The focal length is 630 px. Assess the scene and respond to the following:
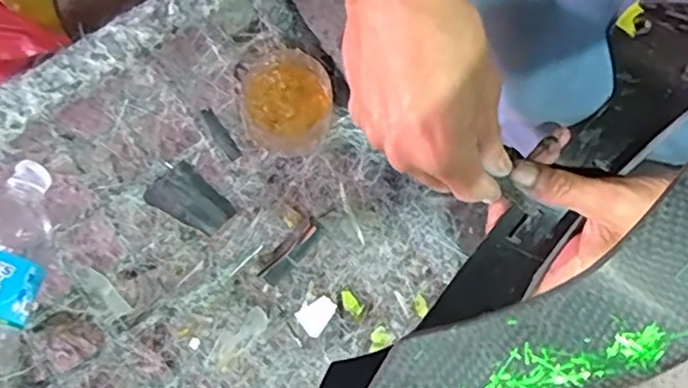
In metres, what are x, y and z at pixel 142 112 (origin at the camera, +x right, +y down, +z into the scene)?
(-0.185, -0.075, 0.573)

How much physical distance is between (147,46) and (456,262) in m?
0.344

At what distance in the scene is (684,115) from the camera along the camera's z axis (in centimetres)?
31.7

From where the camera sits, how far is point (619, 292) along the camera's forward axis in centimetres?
16.0

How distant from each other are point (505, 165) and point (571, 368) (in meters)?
0.191

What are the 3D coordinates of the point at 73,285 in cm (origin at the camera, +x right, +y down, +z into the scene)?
(-23.5, 7.8, 54.9)

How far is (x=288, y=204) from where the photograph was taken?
57.2cm

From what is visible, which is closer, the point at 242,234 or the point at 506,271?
the point at 506,271

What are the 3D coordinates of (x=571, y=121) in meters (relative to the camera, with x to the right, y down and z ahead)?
(0.133, -0.043, 0.367)

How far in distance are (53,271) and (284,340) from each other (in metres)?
0.207

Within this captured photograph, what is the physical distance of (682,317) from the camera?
16.2 centimetres

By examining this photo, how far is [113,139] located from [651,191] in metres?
0.443

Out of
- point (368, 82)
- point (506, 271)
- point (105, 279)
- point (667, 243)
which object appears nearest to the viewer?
point (667, 243)

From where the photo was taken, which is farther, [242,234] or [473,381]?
[242,234]

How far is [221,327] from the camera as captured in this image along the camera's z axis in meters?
0.563

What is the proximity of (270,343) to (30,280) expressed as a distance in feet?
0.666

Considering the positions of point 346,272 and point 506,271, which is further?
point 346,272

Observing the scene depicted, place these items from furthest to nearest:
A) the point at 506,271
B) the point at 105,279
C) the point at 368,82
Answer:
the point at 105,279 → the point at 506,271 → the point at 368,82

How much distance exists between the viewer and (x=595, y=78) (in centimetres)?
34.0

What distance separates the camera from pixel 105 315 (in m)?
0.553

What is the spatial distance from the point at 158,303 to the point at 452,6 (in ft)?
1.300

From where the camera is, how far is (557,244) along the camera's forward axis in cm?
36.1

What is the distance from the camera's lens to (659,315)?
16.2 centimetres
